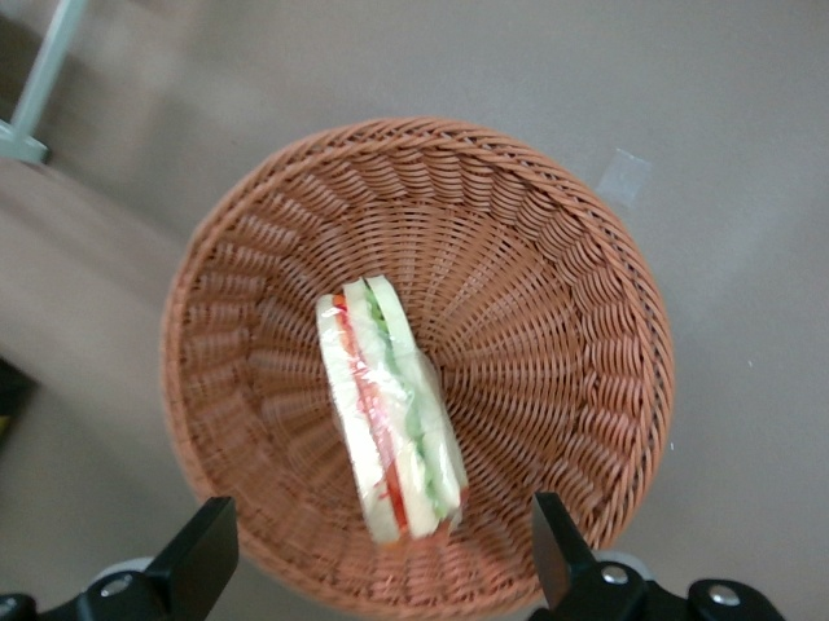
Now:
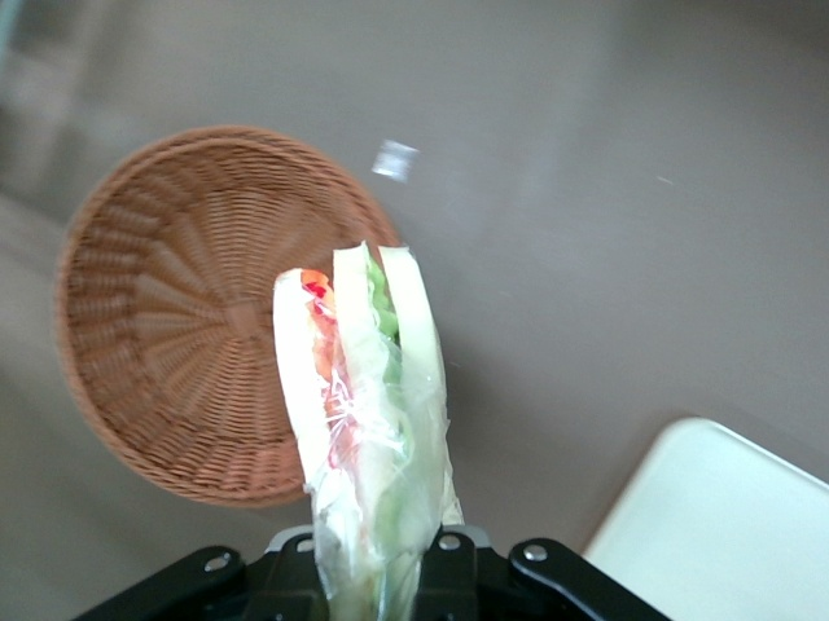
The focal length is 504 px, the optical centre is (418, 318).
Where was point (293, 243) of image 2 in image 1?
[478, 280]
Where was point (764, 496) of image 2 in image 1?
out of view
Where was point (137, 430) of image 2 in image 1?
[261, 508]
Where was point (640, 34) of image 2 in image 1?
out of view
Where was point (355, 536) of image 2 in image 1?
moved
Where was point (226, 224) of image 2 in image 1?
[388, 246]
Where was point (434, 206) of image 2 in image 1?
[669, 242]
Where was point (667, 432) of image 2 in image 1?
out of view
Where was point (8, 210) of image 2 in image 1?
[86, 201]
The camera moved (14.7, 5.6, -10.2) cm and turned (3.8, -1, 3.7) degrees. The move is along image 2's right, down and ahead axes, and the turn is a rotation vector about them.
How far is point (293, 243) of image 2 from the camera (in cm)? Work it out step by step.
Match in image 1: (478, 280)
Lens distortion: small
With the camera's turn undone = (478, 280) rotated by (-3.8, 1, -3.7) degrees = (485, 309)
Parallax in x = 485 - 293 = 192 px
Pixels from centre = 485 - 418 = 67 px
Depth = (focal length × move right - pixels from centre × move ahead) / parallax = (504 × 14.7 - 67 × (-10.2)) / 192 = (7408.8 - (-683.4)) / 192 = 8092.2 / 192 = 42.1 cm
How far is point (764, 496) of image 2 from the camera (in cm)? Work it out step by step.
Match in image 1: out of view, so can't triangulate
Depth ≈ 40.0 cm
